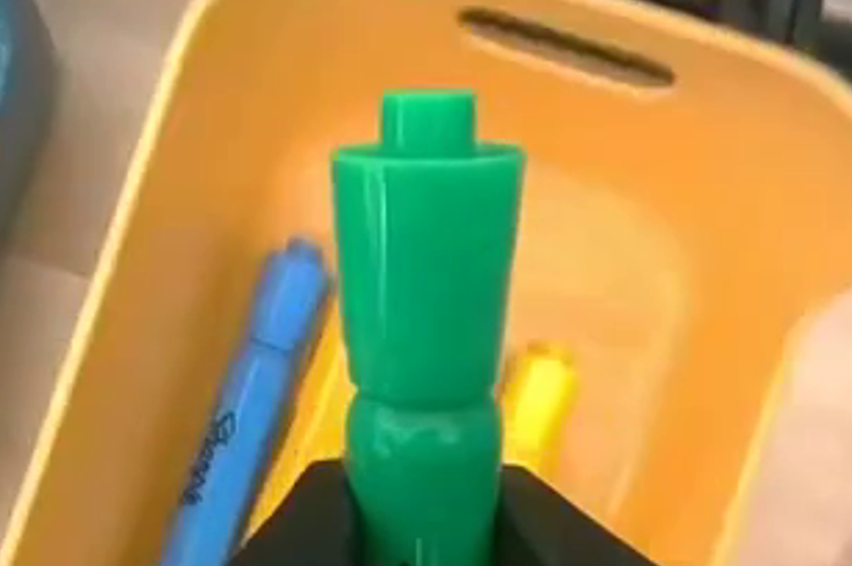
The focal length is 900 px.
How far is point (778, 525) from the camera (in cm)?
23.7
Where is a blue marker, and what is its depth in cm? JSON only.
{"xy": [292, 287], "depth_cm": 23.3}
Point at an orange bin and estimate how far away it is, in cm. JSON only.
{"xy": [717, 181], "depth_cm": 20.4}
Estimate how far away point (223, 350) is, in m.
0.236
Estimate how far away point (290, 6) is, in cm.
18.7
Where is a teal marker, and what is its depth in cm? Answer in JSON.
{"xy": [428, 187], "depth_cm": 9.0}
